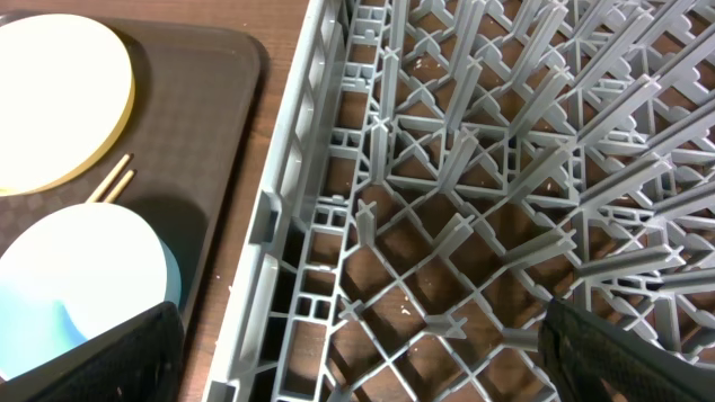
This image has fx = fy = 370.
- depth from camera for pixel [204, 126]
Reply in plain English.
- 0.320 meters from the camera.
- how far is pixel [201, 204] from pixel [33, 45] in real life
Reply in plain English.
- The distance is about 0.237 meters.
- How far back from the lens is pixel [33, 45]? Reply in plain English.
- Looks like 0.340 meters.
- What's the z-distance of pixel [467, 91] from the camera? Reply in plain English.
- About 0.248 meters from the camera.
- What's the camera's distance to pixel [425, 64]? Reply in plain English.
- The camera is 0.328 meters from pixel [425, 64].
- am i right that pixel [568, 312] is further from camera than pixel [469, 277]
Write 1 for yes and 0 for no.
- 0
- Give the 3D distance separating pixel [469, 277] and pixel [425, 64]. Reply in plain English.
- Looks like 0.189 meters.
